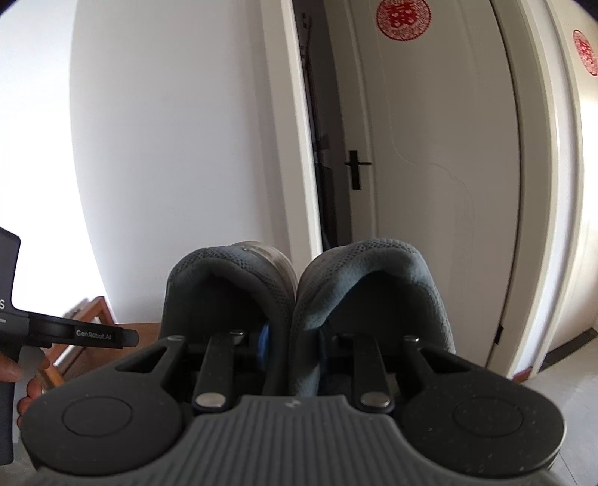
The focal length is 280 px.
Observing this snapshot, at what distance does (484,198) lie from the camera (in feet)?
3.007

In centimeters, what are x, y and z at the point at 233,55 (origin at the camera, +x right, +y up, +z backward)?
(-15.7, 45.9, -51.4)

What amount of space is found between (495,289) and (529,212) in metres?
0.358

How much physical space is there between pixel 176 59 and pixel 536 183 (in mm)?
1161

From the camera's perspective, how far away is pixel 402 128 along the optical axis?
3.877ft

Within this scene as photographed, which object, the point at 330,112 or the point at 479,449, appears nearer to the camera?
the point at 479,449

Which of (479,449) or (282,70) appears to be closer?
(479,449)

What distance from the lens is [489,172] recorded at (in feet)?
2.827

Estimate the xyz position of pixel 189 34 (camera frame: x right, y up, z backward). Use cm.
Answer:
(-27.2, 53.2, -48.2)

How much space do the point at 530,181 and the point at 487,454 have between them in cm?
107.4

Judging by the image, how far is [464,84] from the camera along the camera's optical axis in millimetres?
802

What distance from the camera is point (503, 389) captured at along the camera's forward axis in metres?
0.051

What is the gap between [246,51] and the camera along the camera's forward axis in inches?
20.17

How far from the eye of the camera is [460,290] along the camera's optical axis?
112.5 centimetres

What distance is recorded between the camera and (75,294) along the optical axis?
22.06 inches

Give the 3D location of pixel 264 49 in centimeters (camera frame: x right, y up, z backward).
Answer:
(-8.6, 47.0, -51.4)

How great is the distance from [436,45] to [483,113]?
35.3 centimetres

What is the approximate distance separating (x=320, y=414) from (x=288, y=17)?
28.32 inches

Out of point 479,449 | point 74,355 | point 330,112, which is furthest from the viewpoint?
point 330,112

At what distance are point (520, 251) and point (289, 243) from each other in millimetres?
874

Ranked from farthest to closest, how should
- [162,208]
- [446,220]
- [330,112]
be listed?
1. [330,112]
2. [446,220]
3. [162,208]

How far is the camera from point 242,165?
1.996 ft

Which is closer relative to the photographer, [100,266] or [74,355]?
[74,355]
